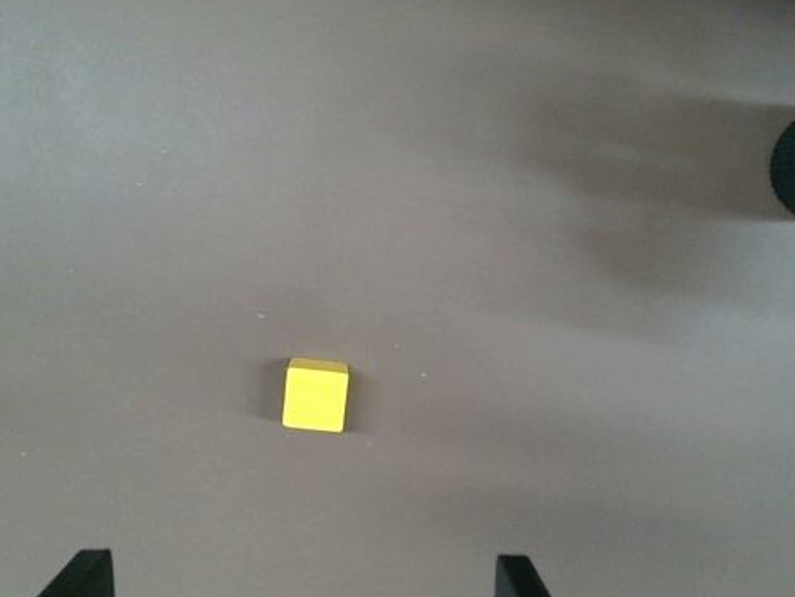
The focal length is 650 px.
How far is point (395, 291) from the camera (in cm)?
56.4
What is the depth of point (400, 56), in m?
0.536
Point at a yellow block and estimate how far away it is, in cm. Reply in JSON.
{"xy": [315, 396], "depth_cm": 52.6}
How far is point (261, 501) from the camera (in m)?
0.590
